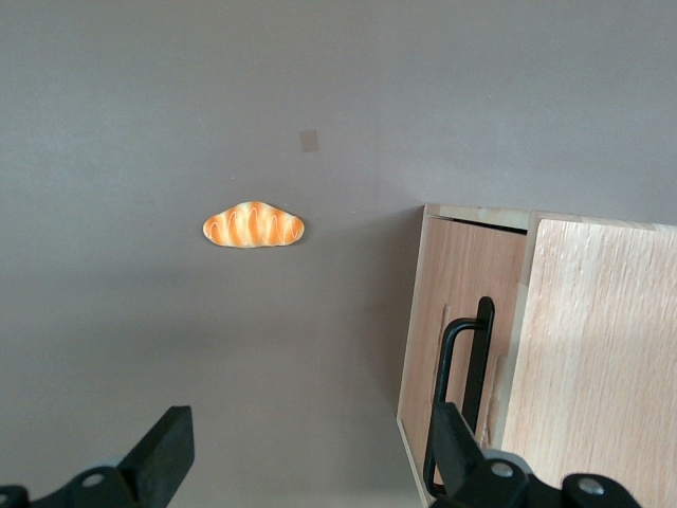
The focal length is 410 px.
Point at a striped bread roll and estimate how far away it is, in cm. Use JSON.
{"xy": [255, 224], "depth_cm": 55.4}
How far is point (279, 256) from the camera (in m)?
0.599
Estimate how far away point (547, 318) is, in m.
0.280
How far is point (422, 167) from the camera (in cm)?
58.8
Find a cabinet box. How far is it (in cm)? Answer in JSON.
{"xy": [603, 350], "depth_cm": 28.5}
